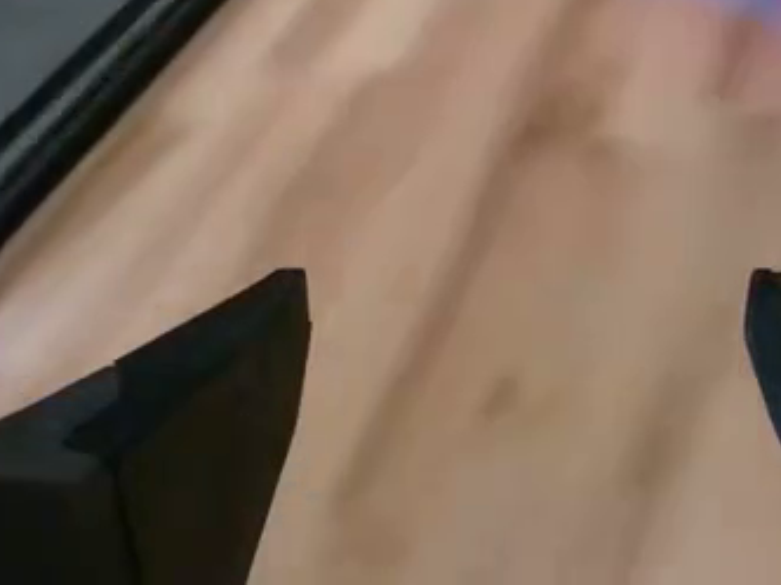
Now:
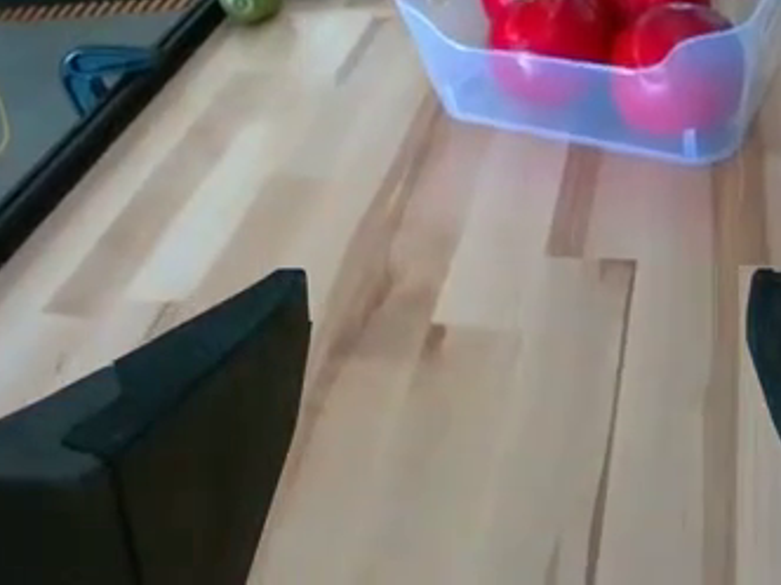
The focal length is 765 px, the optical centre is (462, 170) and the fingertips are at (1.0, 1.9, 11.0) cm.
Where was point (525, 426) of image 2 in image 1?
[675, 231]
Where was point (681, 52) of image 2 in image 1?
out of view
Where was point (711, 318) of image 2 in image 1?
out of view
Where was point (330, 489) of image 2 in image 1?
[516, 247]
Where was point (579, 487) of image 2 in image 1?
[721, 297]
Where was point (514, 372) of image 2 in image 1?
[667, 191]
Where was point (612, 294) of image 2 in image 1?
[761, 143]
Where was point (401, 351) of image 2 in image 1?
[574, 152]
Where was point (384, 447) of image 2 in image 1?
[559, 224]
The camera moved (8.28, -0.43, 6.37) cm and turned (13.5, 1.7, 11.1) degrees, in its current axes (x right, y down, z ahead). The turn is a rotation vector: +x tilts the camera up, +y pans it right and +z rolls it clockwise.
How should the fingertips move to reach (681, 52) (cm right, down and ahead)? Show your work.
Same point in image 1: out of view, so can't triangulate
Estimated depth ≈ 33.9 cm
Right of the camera = (x - centre x) * depth / focal length = (681 - 462) * 33.9 / 765 = 9.7 cm
Down from the camera = (y - centre y) * depth / focal length = (52 - 170) * 33.9 / 765 = -5.2 cm
From the fingertips = (right, down, depth) - fingertips = (9.7, -5.2, 33.9) - (1.0, 1.9, 11.0) = (8.7, -7.1, 22.9) cm
Is that point where the fingertips would close? no
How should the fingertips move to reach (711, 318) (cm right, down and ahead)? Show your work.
Same point in image 1: out of view, so can't triangulate
Estimated depth ≈ 31.5 cm
Right of the camera = (x - centre x) * depth / focal length = (711 - 462) * 31.5 / 765 = 10.3 cm
Down from the camera = (y - centre y) * depth / focal length = (318 - 170) * 31.5 / 765 = 6.1 cm
From the fingertips = (right, down, depth) - fingertips = (10.3, 6.1, 31.5) - (1.0, 1.9, 11.0) = (9.3, 4.2, 20.5) cm
Is that point where the fingertips would close? no
